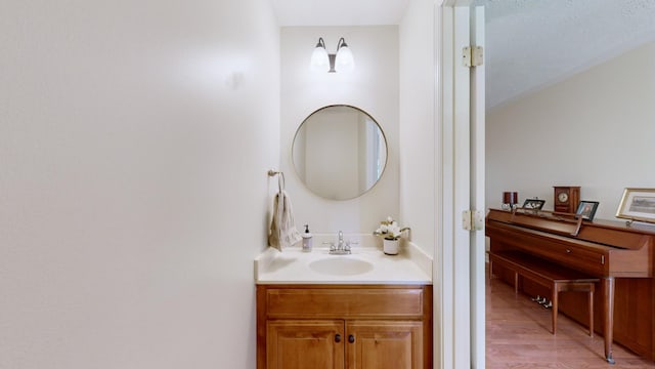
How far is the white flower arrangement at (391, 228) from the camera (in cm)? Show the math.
Endpoints: (379, 222), (403, 236)
Physical span ~ 19.5 cm
Apparent span = sqrt((403 - 379)**2 + (236 - 222)**2) = 28 px
Focal length ~ 260 px
Distance from the camera = focal length * physical span / apparent span = 260 * 19.5 / 28 = 181.1 cm
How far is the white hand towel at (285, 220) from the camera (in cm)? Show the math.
Endpoints: (276, 193), (291, 246)
Physical span ~ 33.6 cm
Apparent span = sqrt((291 - 276)**2 + (246 - 193)**2) = 55 px
Distance from the camera = focal length * physical span / apparent span = 260 * 33.6 / 55 = 158.8 cm
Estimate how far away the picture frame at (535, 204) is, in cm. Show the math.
Endpoints: (523, 203), (544, 205)
Physical span ~ 25.5 cm
Apparent span = sqrt((544 - 523)**2 + (205 - 203)**2) = 21 px
Distance from the camera = focal length * physical span / apparent span = 260 * 25.5 / 21 = 315.7 cm
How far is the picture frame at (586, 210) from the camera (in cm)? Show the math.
Endpoints: (591, 200), (584, 219)
Physical span ~ 18.6 cm
Apparent span = sqrt((591 - 584)**2 + (219 - 200)**2) = 20 px
Distance from the camera = focal length * physical span / apparent span = 260 * 18.6 / 20 = 241.8 cm
